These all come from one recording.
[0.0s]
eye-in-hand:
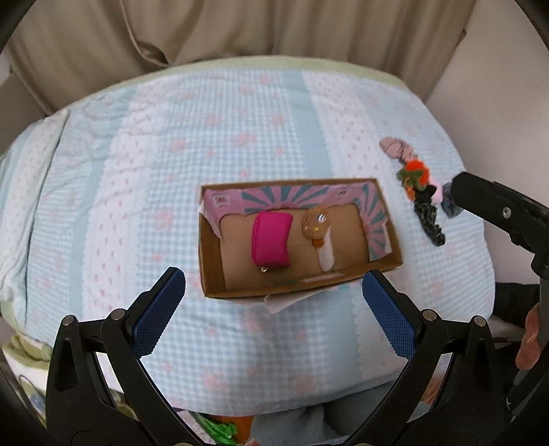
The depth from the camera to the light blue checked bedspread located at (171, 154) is 47 centimetres.
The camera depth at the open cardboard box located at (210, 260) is 32 centimetres.
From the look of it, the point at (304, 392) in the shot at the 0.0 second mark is 29 centimetres from the camera.
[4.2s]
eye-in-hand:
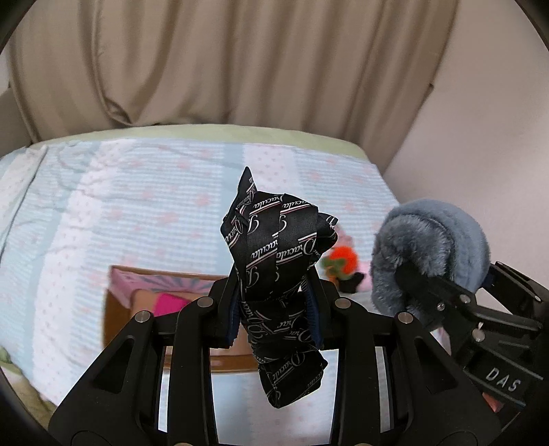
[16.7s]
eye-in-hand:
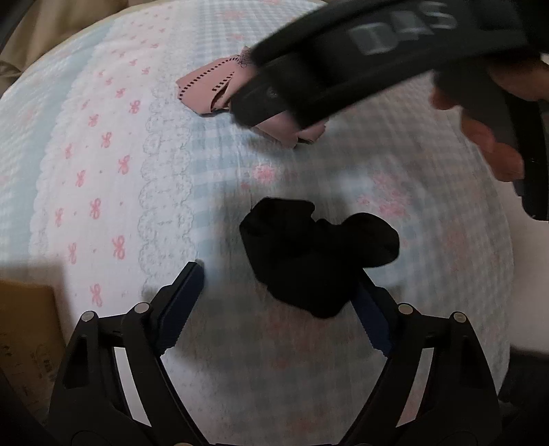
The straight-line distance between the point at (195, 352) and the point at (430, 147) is 28 centimetres.
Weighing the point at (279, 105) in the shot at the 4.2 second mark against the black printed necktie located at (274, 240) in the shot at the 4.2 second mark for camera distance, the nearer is the black printed necktie located at (274, 240) in the shot at the 4.2 second mark.
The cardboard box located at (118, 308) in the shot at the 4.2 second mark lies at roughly 31 centimetres from the camera.
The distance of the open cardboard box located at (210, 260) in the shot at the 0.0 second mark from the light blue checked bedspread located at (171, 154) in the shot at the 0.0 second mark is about 31 centimetres.
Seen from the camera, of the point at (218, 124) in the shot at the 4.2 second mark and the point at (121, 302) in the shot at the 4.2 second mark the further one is the point at (218, 124) in the shot at the 4.2 second mark.
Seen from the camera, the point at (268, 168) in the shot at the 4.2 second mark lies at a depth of 69 centimetres.
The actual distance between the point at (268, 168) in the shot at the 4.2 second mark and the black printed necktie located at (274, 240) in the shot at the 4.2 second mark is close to 63 centimetres.
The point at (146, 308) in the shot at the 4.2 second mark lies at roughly 37 centimetres from the camera.
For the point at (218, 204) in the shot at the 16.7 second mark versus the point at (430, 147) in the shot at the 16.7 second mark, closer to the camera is the point at (218, 204) in the shot at the 16.7 second mark.
